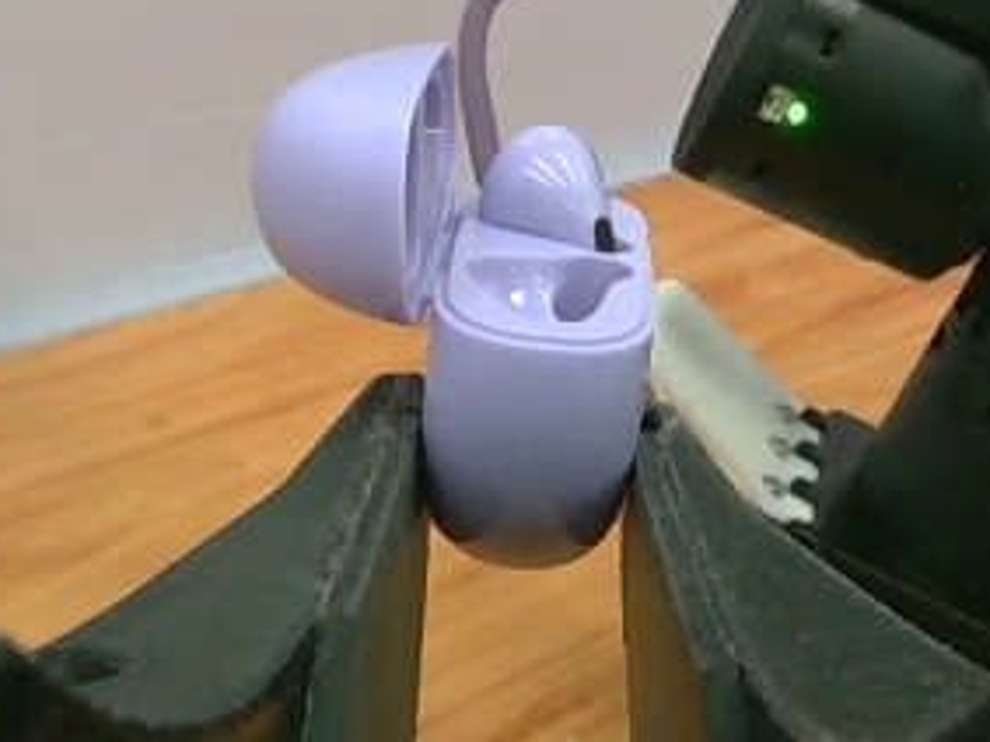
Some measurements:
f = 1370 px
The pale purple earbud at <547, 176>: how wide? Reply in plain English.

About 1.2 centimetres, judging by the image.

What's the z-distance of the pale purple earbud at <547, 176> from the camera? Reply in plain English.

13.8 centimetres, roughly.

What is the distance between the pale purple earbud at <547, 176> and the charging case at <536, 351>, measured point to point? Reply in plain English.

It comes to 2.3 centimetres.

